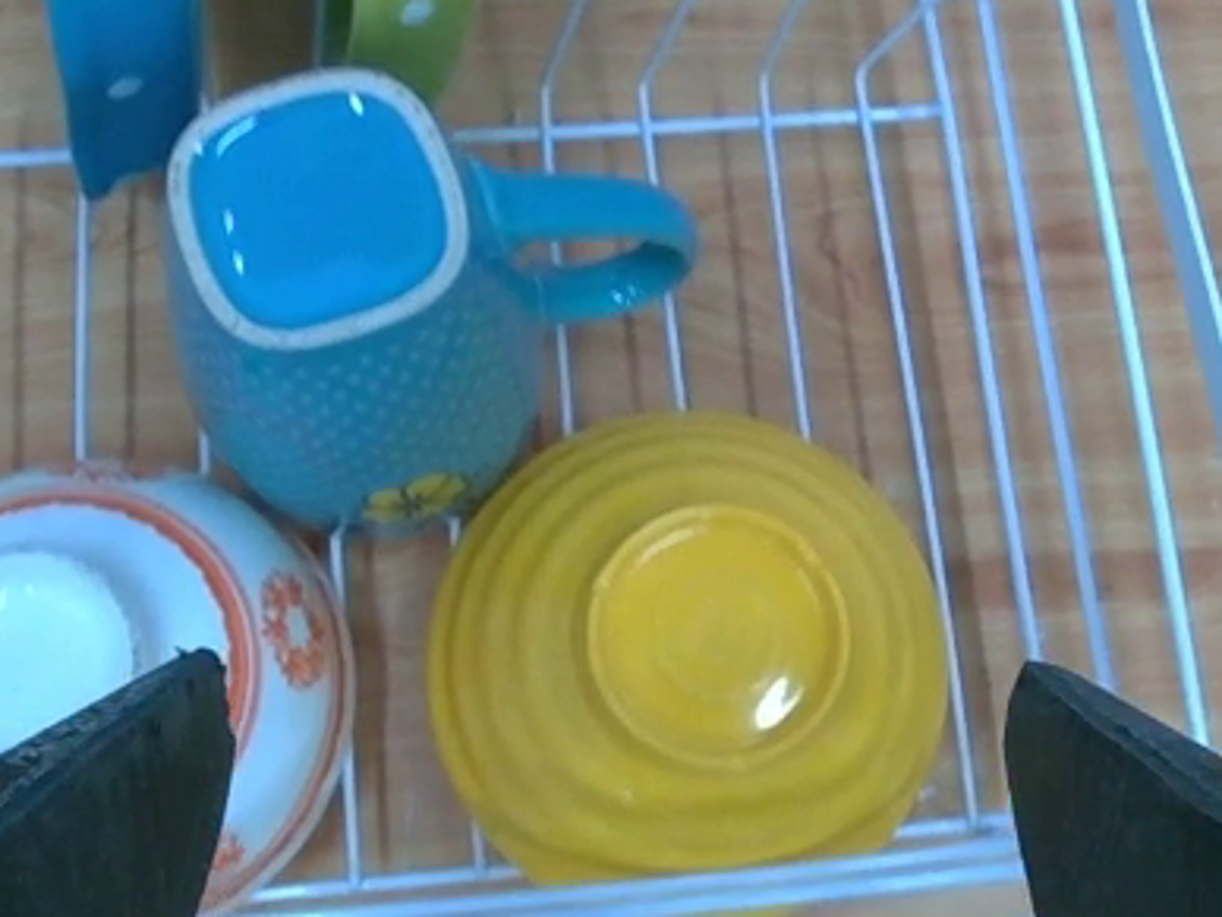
Query: Hit the upturned red-and-white bowl at <61, 666> from its right side, as seen in the image: would it move toward the picture's middle?
Result: no
Query: Would shoving the blue-grey mug rightward bring it closer to the middle of the picture?
Result: yes
